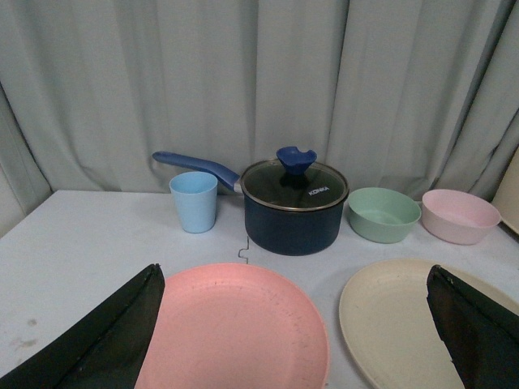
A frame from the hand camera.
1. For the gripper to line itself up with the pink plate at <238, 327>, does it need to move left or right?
Left
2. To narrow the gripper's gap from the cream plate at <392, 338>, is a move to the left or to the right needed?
Right
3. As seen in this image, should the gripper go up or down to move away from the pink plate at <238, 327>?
Up
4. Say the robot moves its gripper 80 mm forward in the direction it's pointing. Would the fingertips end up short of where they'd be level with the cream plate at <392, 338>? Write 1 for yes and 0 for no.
1
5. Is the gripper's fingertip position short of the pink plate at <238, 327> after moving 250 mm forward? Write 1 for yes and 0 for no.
0
